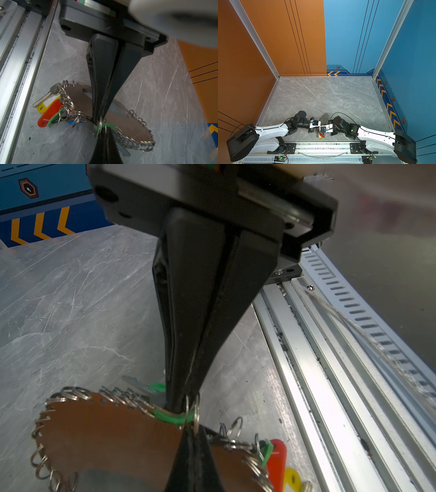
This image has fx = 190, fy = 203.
Q: What is the fingertip distance to the aluminium rail near [324, 396]? Give it in centimetres. A rough figure will do.
A: 15 cm
